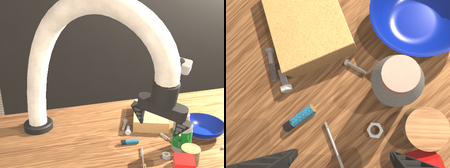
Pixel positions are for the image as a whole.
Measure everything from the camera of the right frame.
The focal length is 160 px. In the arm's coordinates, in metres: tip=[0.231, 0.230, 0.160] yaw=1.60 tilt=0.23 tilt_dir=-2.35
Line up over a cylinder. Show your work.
Cylinder: pixel (426, 128)
Going straight down, the gripper lands at: (358, 136)
Gap right in the image: about 0.082 m
Gap up in the image: about 0.020 m
Image right, in the arm's axes = (cos(yaw), sin(yaw)) = (cos(1.60), sin(1.60)) = (-0.029, 1.000)
Image up, in the arm's axes = (-sin(yaw), cos(yaw)) = (-1.000, -0.029)
Move = gap right * image right + gap up * image up = 0.082 * (-0.029, 1.000) + 0.020 * (-1.000, -0.029) = (-0.022, 0.081) m
Target = tip + move = (0.231, 0.230) + (-0.022, 0.081) = (0.209, 0.311) m
Distance to move = sqrt((-0.022)^2 + 0.081^2) = 0.084 m
Lined up before the move (within 0.02 m)? 0.084 >= 0.02, so no
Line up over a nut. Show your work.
Nut: pixel (373, 134)
Going straight down, the gripper lands at: (358, 136)
Gap right in the image: about 0.021 m
Gap up in the image: about 0.005 m
Image right, in the arm's axes = (cos(yaw), sin(yaw)) = (cos(1.60), sin(1.60)) = (-0.029, 1.000)
Image up, in the arm's axes = (-sin(yaw), cos(yaw)) = (-1.000, -0.029)
Move = gap right * image right + gap up * image up = 0.021 * (-0.029, 1.000) + 0.005 * (-1.000, -0.029) = (-0.006, 0.021) m
Target = tip + move = (0.231, 0.230) + (-0.006, 0.021) = (0.225, 0.251) m
Distance to move = sqrt((-0.006)^2 + 0.021^2) = 0.022 m
Lined up before the move (within 0.02 m)? 0.022 >= 0.02, so no
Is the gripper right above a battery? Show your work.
Battery: pixel (299, 118)
Going straight down, the gripper lands at: (358, 136)
Gap right in the image: about -0.083 m
Gap up in the image: about 0.023 m
Image right, in the arm's axes = (cos(yaw), sin(yaw)) = (cos(1.60), sin(1.60)) = (-0.029, 1.000)
Image up, in the arm's axes = (-sin(yaw), cos(yaw)) = (-1.000, -0.029)
Move = gap right * image right + gap up * image up = -0.083 * (-0.029, 1.000) + 0.023 * (-1.000, -0.029) = (-0.021, -0.084) m
Target = tip + move = (0.231, 0.230) + (-0.021, -0.084) = (0.210, 0.146) m
Distance to move = sqrt((-0.021)^2 + (-0.084)^2) = 0.087 m
Lined up (within 0.02 m)? 0.087 >= 0.02, so no
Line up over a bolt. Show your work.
Bolt: pixel (354, 66)
Going straight down, the gripper lands at: (358, 136)
Gap right in the image: about -0.007 m
Gap up in the image: about 0.099 m
Image right, in the arm's axes = (cos(yaw), sin(yaw)) = (cos(1.60), sin(1.60)) = (-0.029, 1.000)
Image up, in the arm's axes = (-sin(yaw), cos(yaw)) = (-1.000, -0.029)
Move = gap right * image right + gap up * image up = -0.007 * (-0.029, 1.000) + 0.099 * (-1.000, -0.029) = (-0.099, -0.010) m
Target = tip + move = (0.231, 0.230) + (-0.099, -0.010) = (0.132, 0.220) m
Distance to move = sqrt((-0.099)^2 + (-0.010)^2) = 0.100 m
Lined up before the move (within 0.02 m)? 0.100 >= 0.02, so no
